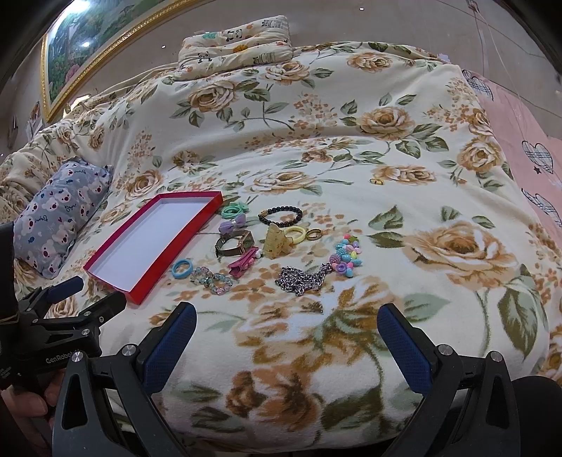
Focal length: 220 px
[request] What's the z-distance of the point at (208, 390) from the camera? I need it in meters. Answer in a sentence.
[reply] The point at (208, 390) is at a depth of 0.152 meters.
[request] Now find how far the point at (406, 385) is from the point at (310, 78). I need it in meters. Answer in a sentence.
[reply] The straight-line distance between the point at (310, 78) and the point at (406, 385) is 0.773 meters.
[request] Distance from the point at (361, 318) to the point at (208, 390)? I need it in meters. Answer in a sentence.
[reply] Going straight from the point at (208, 390) to the point at (361, 318) covers 0.156 meters.
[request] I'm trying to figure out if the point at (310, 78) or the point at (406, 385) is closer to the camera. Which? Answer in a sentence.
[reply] Of the point at (310, 78) and the point at (406, 385), the lower depth value goes to the point at (406, 385).
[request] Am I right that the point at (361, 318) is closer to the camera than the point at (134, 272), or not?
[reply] Yes
